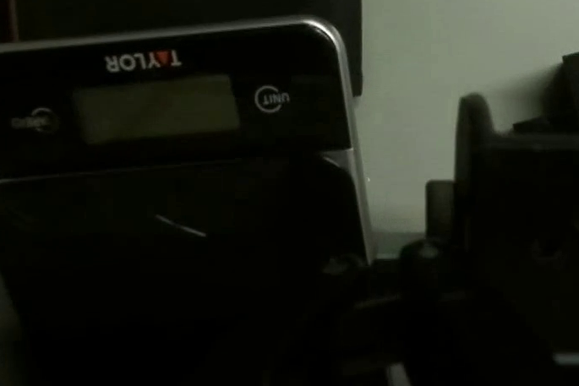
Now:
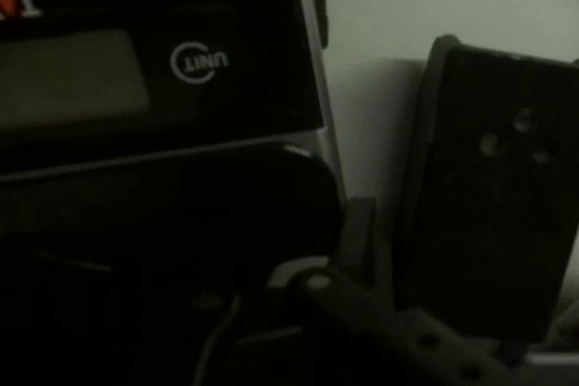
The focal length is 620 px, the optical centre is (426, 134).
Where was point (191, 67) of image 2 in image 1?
[267, 101]
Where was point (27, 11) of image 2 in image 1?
[174, 62]
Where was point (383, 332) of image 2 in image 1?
on the gripper
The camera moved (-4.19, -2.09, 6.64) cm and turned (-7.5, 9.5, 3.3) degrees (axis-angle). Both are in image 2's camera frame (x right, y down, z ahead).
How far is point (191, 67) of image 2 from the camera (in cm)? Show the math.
Match in image 1: (267, 101)
Lens distortion: small
Corrected for the turn = (267, 101) rotated by (7.5, -9.5, -3.3) degrees = (144, 27)
Parallax in x = 144 - 191 = -47 px
Pixels from centre = 144 - 426 = -282 px
Depth = (focal length * move right - pixels from centre * move ahead) / parallax = (620 * (-4.19) - (-282) * 6.64) / (-47) = (-2597.8 - (-1872.48)) / (-47) = -725.32 / (-47) = 15.4 cm
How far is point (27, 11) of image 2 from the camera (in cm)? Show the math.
Match in image 1: (174, 62)
Lens distortion: small
Corrected for the turn = (174, 62) rotated by (7.5, -9.5, -3.3) degrees = (29, -13)
Parallax in y = -13 - 11 = -24 px
Pixels from centre = -13 - 134 = -147 px
Depth = (focal length * move down - pixels from centre * move ahead) / parallax = (620 * (-2.09) - (-147) * 6.64) / (-24) = (-1295.8 - (-976.08)) / (-24) = -319.72 / (-24) = 13.3 cm
